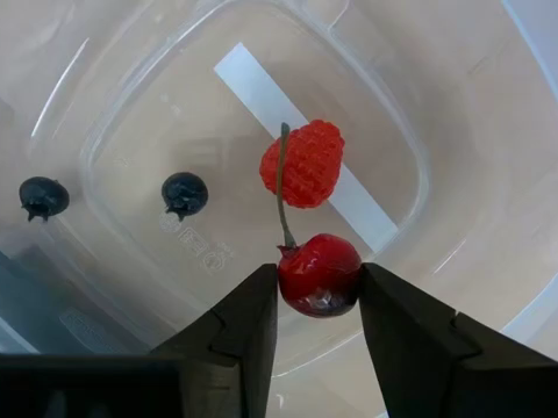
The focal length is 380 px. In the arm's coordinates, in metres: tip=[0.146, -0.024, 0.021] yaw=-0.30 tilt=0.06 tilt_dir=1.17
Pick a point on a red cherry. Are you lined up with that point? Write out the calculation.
Red cherry: pixel (320, 269)
Spot straight below the gripper: (309, 278)
Error right in the image ≈ 0.001 m
Error up in the image ≈ 0.009 m
Image right, in the arm's axes = (cos(yaw), sin(yaw)) = (cos(-0.30), sin(-0.30)) = (0.955, -0.296)
Image up, in the arm's axes = (-sin(yaw), cos(yaw)) = (0.296, 0.955)
Move = error right × image right + error up × image up = 0.001 × (0.955, -0.296) + 0.009 × (0.296, 0.955) = (0.004, 0.008) m
Goal = tip + move = (0.146, -0.024) + (0.004, 0.008) = (0.150, -0.016) m
Length of the move = √(0.004² + 0.008²) = 0.009 m
Lined up (within 0.02 m)? 0.009 < 0.02, so yes
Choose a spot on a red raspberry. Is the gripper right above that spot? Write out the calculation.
Red raspberry: pixel (302, 163)
Spot straight below the gripper: (309, 278)
Error right in the image ≈ -0.002 m
Error up in the image ≈ 0.032 m
Image right, in the arm's axes = (cos(yaw), sin(yaw)) = (cos(-0.30), sin(-0.30)) = (0.955, -0.296)
Image up, in the arm's axes = (-sin(yaw), cos(yaw)) = (0.296, 0.955)
Move = error right × image right + error up × image up = -0.002 × (0.955, -0.296) + 0.032 × (0.296, 0.955) = (0.008, 0.031) m
Goal = tip + move = (0.146, -0.024) + (0.008, 0.031) = (0.154, 0.007) m
Length of the move = √(0.008² + 0.031²) = 0.032 m
Lined up (within 0.02 m)? 0.032 ≥ 0.02, so no
